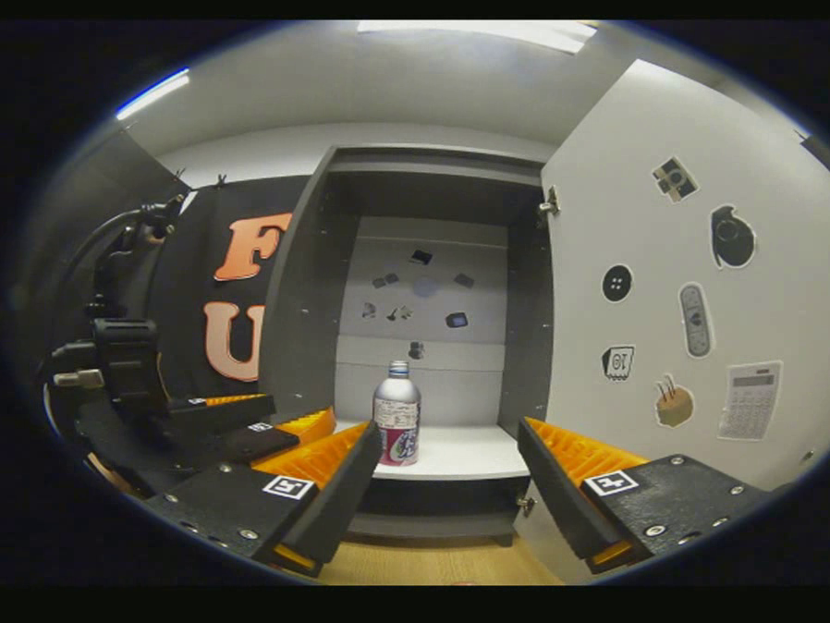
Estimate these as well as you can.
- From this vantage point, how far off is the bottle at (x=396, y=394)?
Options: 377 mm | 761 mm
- 377 mm
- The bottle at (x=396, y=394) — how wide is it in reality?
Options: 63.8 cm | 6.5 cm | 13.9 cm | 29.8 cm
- 6.5 cm
